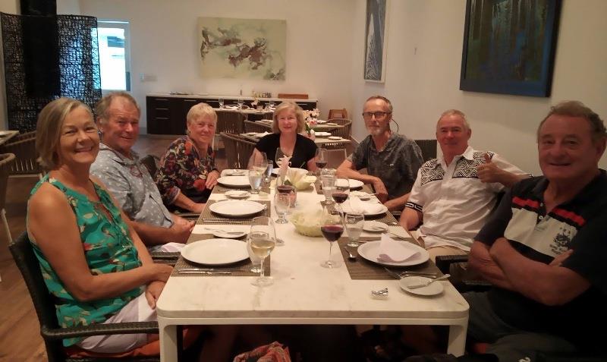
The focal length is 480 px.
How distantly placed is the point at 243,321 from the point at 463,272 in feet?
4.23

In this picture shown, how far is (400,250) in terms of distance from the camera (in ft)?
5.68

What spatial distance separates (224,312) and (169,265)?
597 millimetres

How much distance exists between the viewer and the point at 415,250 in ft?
5.69

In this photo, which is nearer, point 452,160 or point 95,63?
point 452,160

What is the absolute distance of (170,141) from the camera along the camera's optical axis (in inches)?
404

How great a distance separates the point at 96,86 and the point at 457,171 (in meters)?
6.57

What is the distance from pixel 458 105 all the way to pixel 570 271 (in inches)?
107

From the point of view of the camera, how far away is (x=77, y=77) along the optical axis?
23.6 ft

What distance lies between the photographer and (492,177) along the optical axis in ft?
7.73

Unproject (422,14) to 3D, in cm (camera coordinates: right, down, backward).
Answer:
(131, -183, -529)

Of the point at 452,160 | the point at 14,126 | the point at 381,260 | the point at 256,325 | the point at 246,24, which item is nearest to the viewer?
the point at 381,260

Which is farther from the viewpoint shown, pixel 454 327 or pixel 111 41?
pixel 111 41

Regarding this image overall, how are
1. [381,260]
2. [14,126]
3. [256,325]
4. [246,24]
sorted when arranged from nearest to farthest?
[381,260], [256,325], [14,126], [246,24]

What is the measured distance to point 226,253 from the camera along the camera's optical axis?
1701mm

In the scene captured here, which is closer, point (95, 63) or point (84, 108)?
point (84, 108)

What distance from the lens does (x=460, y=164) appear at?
258cm

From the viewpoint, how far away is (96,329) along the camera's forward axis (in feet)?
4.67

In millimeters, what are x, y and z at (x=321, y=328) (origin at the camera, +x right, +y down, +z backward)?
(76, 632, -2049)

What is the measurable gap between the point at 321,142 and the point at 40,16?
4.46 m

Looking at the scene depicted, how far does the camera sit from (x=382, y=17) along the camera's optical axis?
7477 mm

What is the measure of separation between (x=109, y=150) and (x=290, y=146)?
1692mm

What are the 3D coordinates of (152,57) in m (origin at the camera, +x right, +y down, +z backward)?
(-3.34, -2.73, -10.59)
